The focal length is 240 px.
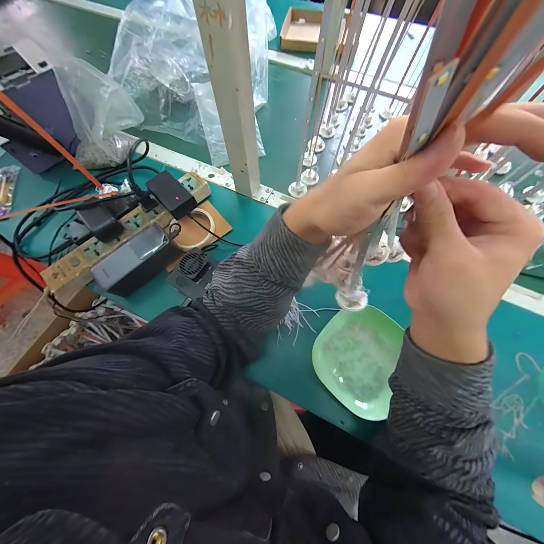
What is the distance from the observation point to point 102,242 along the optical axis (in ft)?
1.379

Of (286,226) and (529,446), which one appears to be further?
(529,446)

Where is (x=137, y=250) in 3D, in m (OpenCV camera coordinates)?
(-0.221, -0.035, 0.389)

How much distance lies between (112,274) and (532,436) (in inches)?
26.06

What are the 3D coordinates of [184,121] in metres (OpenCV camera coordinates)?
(-0.212, -0.363, 0.573)

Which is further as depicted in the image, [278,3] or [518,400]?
[278,3]

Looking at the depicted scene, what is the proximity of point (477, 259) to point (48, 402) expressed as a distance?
0.287 meters

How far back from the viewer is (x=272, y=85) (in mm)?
736

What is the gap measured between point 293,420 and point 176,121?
2.397 feet

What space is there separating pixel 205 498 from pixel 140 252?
33.2 centimetres

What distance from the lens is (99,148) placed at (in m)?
0.499

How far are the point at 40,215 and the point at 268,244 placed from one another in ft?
1.784

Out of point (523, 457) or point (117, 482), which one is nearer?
point (117, 482)

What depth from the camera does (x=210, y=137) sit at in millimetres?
538

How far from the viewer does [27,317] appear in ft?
4.035

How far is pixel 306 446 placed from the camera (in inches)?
17.94

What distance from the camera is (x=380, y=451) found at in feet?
0.951

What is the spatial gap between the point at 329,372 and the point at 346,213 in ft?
0.901

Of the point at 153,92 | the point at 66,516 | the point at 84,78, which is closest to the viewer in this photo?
the point at 66,516

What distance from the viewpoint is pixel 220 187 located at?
1.679 ft

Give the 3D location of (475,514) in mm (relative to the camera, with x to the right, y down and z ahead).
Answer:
(186, 222, 217)

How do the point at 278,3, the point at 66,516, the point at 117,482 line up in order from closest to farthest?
the point at 66,516 → the point at 117,482 → the point at 278,3

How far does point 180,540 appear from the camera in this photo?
132mm
